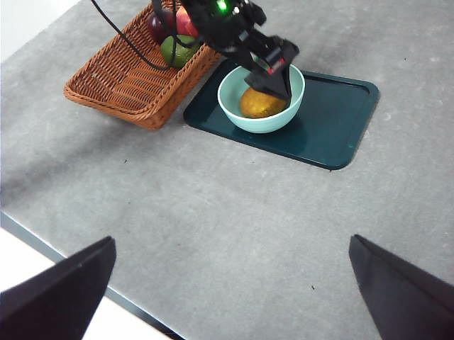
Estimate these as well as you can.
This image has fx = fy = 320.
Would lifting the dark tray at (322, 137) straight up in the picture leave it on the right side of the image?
Yes.
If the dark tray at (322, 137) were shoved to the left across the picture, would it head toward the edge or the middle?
The middle.
